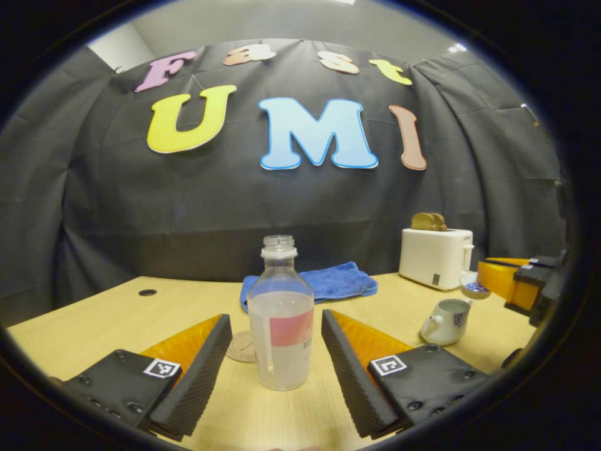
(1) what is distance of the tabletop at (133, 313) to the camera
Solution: 30.1 cm.
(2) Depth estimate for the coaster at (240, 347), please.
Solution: 25.7 cm.
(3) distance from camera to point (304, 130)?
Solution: 57.6 cm.
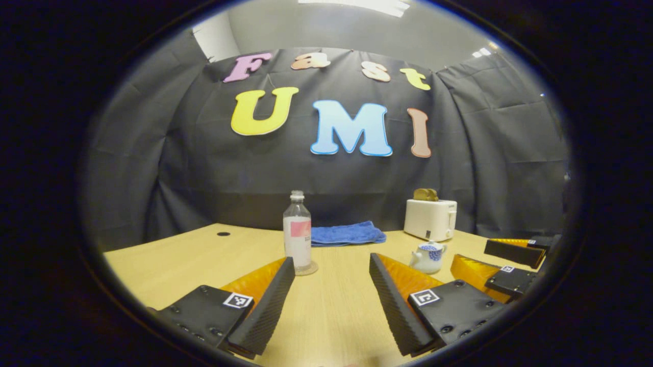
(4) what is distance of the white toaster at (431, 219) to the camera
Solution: 49.8 cm.
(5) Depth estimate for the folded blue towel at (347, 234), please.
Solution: 59.1 cm.
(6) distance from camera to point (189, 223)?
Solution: 62.7 cm.
